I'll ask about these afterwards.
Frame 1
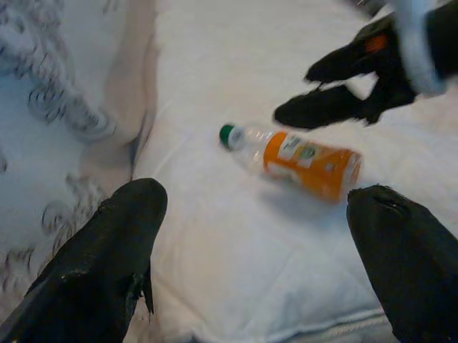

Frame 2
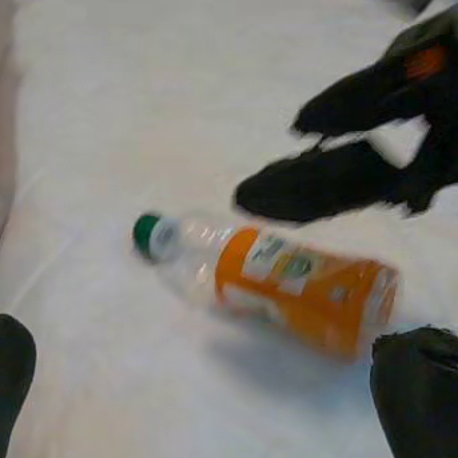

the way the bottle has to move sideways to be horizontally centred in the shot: left.
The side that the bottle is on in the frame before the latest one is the right.
